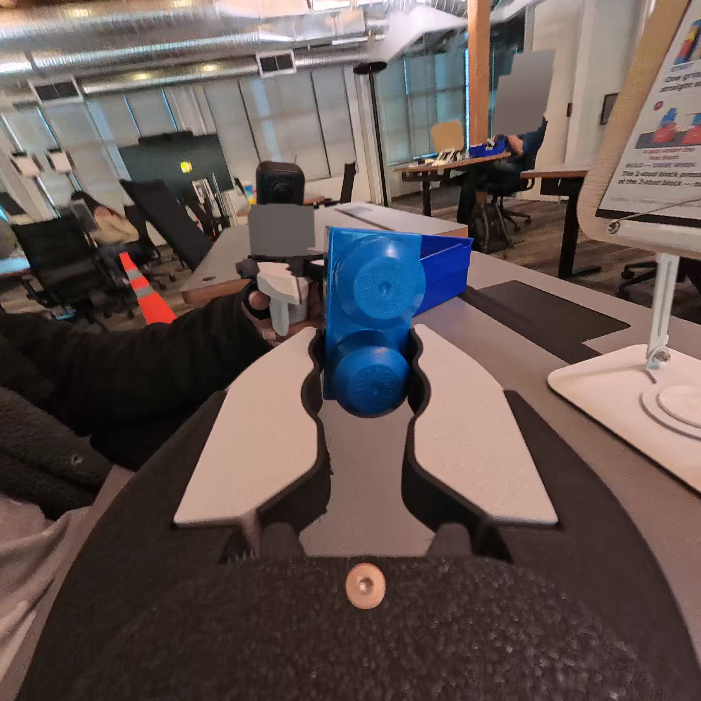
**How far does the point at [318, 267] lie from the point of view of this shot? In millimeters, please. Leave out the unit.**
301

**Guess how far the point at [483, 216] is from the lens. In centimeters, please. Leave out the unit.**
314.1

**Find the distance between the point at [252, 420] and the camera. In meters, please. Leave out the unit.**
0.085

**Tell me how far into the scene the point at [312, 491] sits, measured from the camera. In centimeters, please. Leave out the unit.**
7.2

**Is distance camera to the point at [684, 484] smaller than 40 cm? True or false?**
True.

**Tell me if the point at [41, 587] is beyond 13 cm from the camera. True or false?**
True.

